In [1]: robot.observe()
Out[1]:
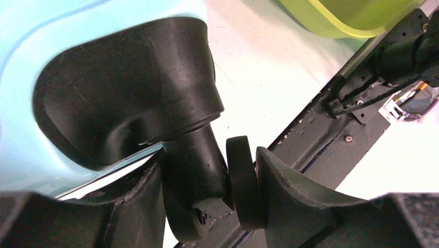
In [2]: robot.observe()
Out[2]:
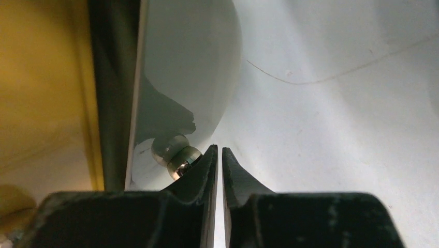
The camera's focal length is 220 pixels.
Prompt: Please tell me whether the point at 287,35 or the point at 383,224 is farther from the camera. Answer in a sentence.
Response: The point at 287,35 is farther.

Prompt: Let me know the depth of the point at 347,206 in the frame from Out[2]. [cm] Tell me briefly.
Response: Somewhere near 3.3 centimetres.

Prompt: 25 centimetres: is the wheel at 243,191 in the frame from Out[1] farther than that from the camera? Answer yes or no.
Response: No.

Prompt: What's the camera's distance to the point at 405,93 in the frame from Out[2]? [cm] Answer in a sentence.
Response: The point at 405,93 in the frame from Out[2] sits about 10.2 centimetres away.

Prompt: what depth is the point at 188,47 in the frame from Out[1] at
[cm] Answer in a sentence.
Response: I'd estimate 10.2 centimetres.

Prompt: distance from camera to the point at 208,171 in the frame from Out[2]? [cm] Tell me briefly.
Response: Looks like 9.8 centimetres.

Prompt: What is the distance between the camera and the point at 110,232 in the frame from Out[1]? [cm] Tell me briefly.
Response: About 5.8 centimetres.

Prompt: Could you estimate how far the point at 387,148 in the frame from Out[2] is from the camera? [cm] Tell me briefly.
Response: Around 11.7 centimetres.

